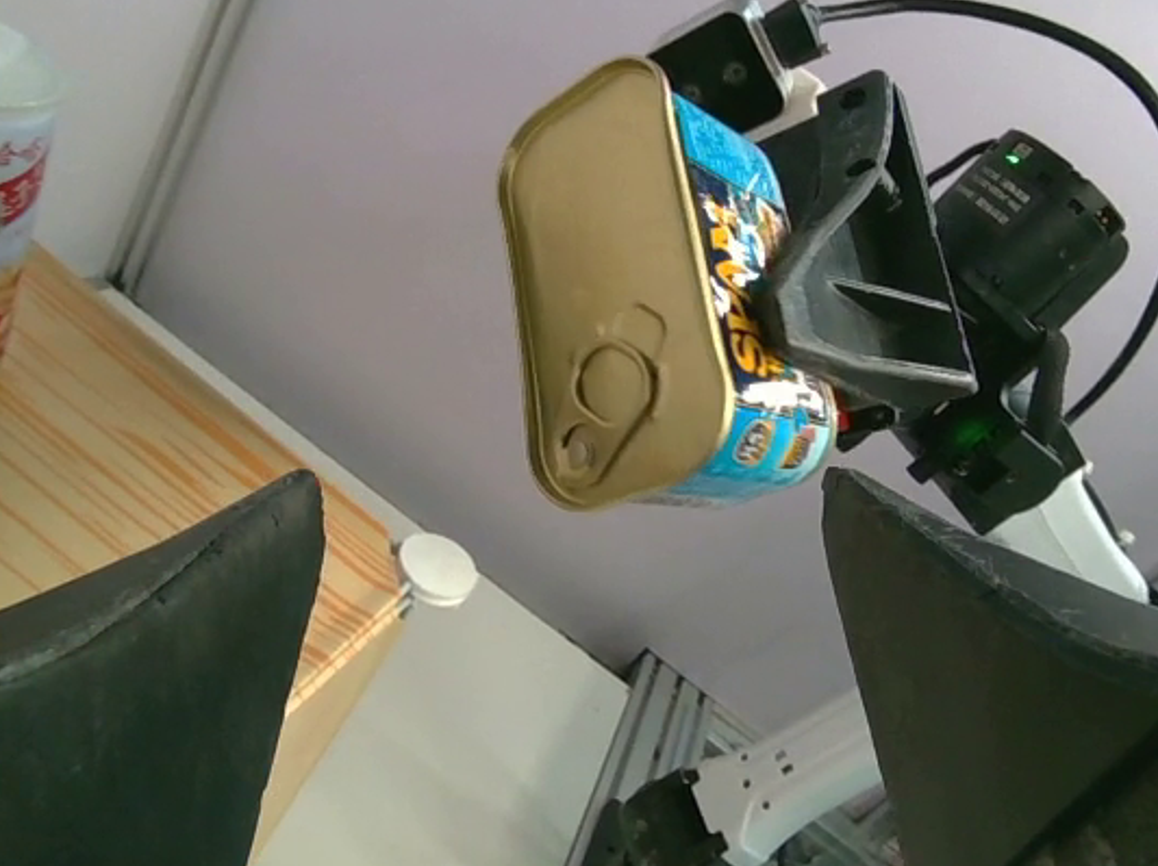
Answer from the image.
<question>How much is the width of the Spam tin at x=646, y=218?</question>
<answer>about 57 mm</answer>
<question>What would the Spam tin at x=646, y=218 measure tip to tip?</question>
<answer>about 98 mm</answer>
